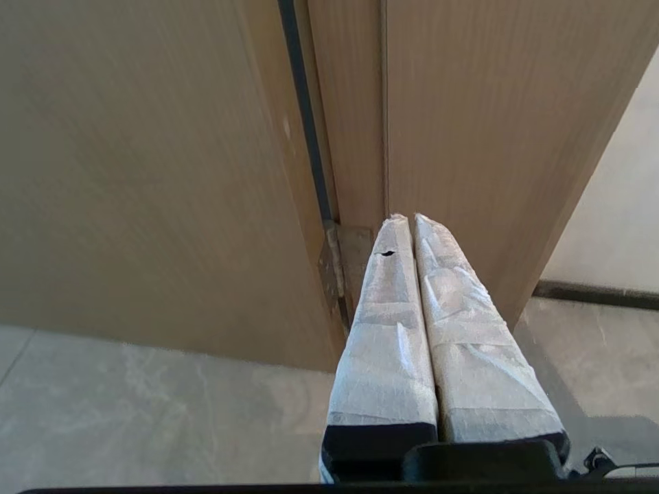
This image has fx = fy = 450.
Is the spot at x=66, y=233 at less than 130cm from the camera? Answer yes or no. Yes.
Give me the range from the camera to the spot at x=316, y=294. ~54.2cm.
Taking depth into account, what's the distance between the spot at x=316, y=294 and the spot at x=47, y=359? ~59.7cm.
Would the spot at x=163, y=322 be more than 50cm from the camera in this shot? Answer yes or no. Yes.
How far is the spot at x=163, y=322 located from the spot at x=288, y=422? ~25.4cm.
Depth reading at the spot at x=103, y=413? ~77.7cm.
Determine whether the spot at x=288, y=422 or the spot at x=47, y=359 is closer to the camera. The spot at x=288, y=422.
